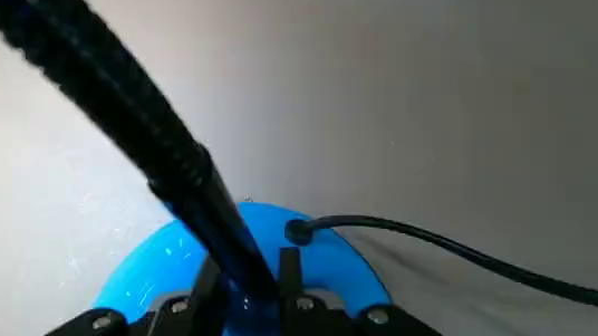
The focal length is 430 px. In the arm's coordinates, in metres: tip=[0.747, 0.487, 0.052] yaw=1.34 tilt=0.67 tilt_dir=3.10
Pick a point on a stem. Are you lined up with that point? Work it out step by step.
Stem: pixel (106, 85)
Where the gripper would land, going straight down: (257, 266)
Error right in the picture: about 0.003 m
Error up in the picture: about -0.001 m
Picture right, in the arm's axes = (cos(yaw), sin(yaw)) = (cos(1.34), sin(1.34)) = (0.229, 0.973)
Picture up, in the arm's axes = (-sin(yaw), cos(yaw)) = (-0.973, 0.229)
Move = error right * picture right + error up * picture up = 0.003 * (0.229, 0.973) + (-0.001) * (-0.973, 0.229) = (0.002, 0.003) m
Goal = tip + move = (0.747, 0.487) + (0.002, 0.003) = (0.749, 0.490) m
Distance to move = sqrt(0.002^2 + 0.003^2) = 0.004 m
Lined up (within 0.02 m)? 0.004 < 0.02, so yes
